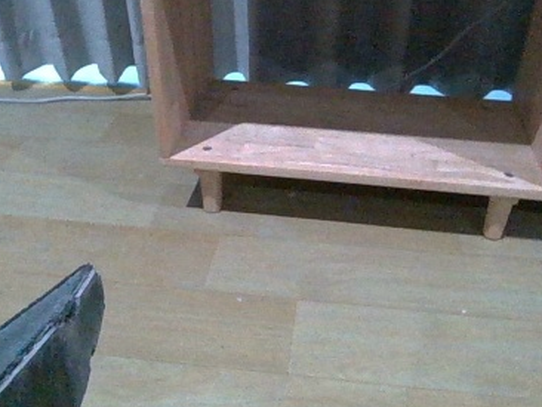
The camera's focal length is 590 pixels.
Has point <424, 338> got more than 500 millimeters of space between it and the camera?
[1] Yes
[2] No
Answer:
1
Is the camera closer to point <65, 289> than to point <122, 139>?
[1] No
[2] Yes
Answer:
2
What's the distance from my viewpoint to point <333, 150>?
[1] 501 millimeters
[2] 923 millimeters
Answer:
2
